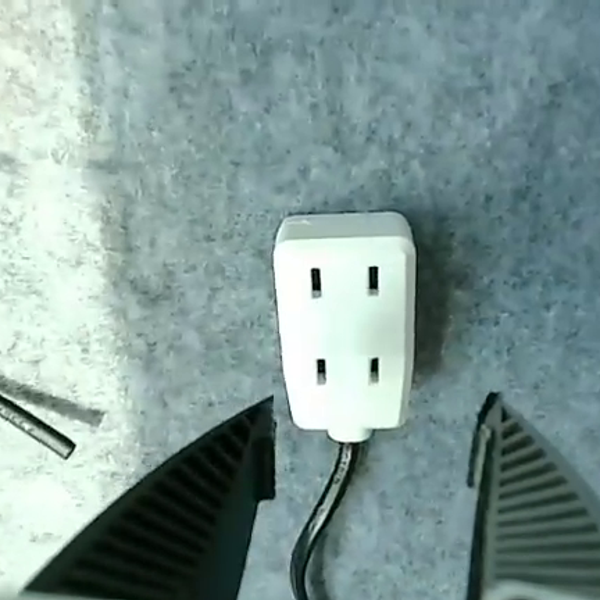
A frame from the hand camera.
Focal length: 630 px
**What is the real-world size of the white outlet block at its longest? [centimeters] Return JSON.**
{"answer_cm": 5.7}

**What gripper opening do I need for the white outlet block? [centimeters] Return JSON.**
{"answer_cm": 3.0}

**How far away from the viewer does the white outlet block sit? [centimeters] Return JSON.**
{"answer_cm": 13.6}

